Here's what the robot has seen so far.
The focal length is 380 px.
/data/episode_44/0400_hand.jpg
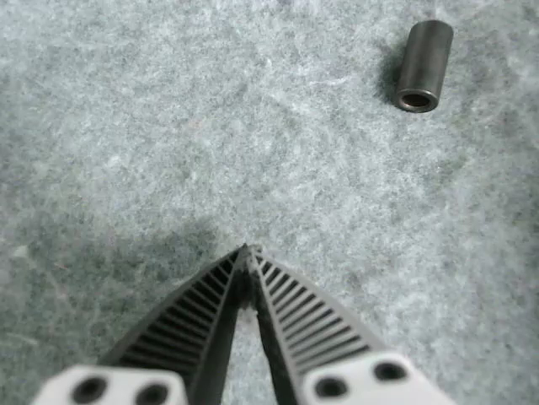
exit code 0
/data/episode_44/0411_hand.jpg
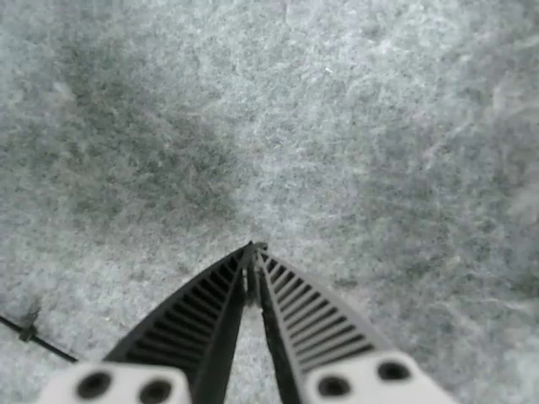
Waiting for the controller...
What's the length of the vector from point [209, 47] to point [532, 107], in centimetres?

13.2 centimeters

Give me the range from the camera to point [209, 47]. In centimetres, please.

15.3 centimeters

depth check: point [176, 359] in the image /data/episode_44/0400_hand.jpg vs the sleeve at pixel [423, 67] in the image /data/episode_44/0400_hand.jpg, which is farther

the sleeve at pixel [423, 67] in the image /data/episode_44/0400_hand.jpg

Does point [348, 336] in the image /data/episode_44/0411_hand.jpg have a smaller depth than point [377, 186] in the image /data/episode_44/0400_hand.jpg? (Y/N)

Y

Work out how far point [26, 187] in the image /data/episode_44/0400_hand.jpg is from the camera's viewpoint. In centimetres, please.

15.6 centimeters

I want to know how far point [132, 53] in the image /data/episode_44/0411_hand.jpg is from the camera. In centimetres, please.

15.3 centimeters

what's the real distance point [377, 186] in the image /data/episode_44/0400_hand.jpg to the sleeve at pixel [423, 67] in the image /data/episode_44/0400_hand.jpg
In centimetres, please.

5.0 centimeters

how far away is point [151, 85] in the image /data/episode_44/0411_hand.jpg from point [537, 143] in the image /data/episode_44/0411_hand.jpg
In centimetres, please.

15.6 centimeters

